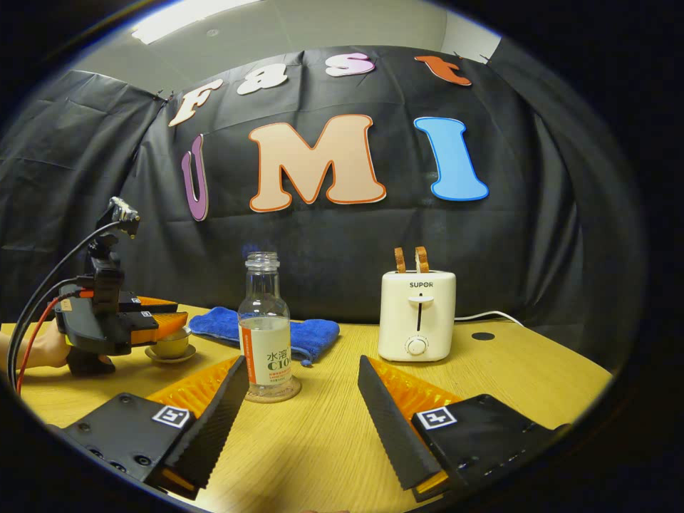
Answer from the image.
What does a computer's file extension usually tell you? The type of file
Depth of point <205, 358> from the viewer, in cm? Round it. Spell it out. Thirty-three centimetres
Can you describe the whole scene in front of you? Your gripper's two jaws reach over a light wooden table holding a clear bottle with a label, a toaster with bread sticking out of its top, and a crumpled cloth. On the left, a person's hand is near another gripper-like device, beside a cup on a saucer. Behind the table hangs a black curtain decorated with big colourful letters reading 'Fast UMI'.
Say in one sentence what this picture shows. A wide-angle view past two gripper jaws shows a wooden table with a bottle, a toaster and a cloth on it, in front of a black curtain with large letters.
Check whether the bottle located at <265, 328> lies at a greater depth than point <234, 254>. No
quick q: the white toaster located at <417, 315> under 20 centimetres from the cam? No
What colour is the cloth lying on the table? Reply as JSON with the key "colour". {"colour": "blue"}
